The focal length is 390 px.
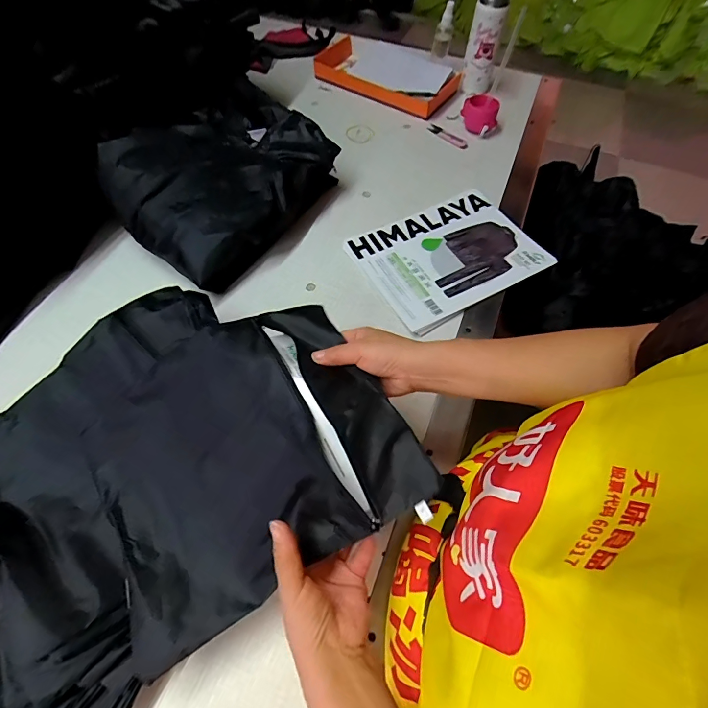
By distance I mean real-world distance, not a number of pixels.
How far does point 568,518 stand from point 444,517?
0.587 feet

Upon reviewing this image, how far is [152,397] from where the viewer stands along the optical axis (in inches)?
16.84

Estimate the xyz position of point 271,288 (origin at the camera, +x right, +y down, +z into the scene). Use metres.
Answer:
(-0.129, -0.105, 0.621)

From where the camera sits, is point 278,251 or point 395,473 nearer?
point 395,473

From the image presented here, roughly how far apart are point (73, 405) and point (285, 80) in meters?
0.845

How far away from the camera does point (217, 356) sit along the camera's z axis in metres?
0.407

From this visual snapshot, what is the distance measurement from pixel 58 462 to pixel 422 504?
39.4cm

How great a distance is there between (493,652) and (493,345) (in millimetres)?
246

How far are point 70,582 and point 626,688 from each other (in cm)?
43.5

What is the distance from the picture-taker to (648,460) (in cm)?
19.4

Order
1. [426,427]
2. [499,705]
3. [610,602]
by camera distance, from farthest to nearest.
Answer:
[426,427] → [499,705] → [610,602]

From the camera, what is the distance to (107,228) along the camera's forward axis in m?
0.659

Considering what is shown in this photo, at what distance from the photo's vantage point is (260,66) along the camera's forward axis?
92.6 cm

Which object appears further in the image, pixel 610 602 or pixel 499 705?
pixel 499 705

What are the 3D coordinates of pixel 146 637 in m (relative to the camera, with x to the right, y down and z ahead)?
(-0.182, 0.250, 0.346)

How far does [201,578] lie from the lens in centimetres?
36.2

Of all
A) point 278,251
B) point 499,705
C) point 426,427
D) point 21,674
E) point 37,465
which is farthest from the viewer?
point 278,251

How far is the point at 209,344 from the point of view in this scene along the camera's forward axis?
41.3 cm

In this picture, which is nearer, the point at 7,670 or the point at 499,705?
the point at 499,705

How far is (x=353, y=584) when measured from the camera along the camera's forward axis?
1.112 feet

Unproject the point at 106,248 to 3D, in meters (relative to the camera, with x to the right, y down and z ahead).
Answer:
(-0.395, -0.168, 0.630)

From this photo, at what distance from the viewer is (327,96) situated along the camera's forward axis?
0.895 m

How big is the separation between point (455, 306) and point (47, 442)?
1.778 feet
